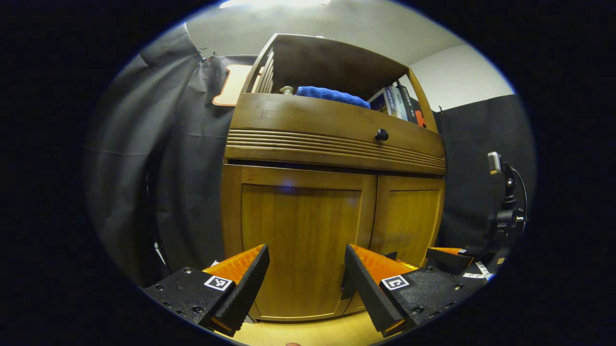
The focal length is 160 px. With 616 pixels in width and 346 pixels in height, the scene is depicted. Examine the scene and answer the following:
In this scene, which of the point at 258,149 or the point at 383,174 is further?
the point at 383,174

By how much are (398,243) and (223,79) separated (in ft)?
3.264

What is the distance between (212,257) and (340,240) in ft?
1.865

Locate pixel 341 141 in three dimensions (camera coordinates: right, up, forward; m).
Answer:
(0.057, 0.067, 0.252)

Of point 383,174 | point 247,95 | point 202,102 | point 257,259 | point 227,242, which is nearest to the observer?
point 257,259

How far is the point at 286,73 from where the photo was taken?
55.4 cm

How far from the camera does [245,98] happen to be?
227 mm

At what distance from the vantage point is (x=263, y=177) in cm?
22.0

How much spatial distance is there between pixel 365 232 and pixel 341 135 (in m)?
0.209

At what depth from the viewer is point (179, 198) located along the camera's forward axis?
41.2 centimetres

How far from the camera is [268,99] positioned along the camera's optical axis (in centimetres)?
23.6

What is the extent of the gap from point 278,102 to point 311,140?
0.328 feet

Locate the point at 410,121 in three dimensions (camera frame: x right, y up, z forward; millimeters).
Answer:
(365, 221, 427)

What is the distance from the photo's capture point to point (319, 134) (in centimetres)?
24.5

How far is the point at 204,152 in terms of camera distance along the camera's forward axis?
49.5 cm

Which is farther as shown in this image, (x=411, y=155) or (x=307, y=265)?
(x=411, y=155)

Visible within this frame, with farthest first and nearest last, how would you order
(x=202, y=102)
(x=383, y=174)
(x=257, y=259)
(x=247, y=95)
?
(x=202, y=102), (x=383, y=174), (x=247, y=95), (x=257, y=259)

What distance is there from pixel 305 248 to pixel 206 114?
0.672 metres

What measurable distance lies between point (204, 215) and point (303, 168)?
1.607ft

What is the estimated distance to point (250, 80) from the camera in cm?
24.7

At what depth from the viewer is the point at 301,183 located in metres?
0.235

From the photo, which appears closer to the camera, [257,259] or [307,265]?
[257,259]

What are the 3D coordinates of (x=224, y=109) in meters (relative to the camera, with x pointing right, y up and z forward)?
(-0.358, 0.322, 0.532)
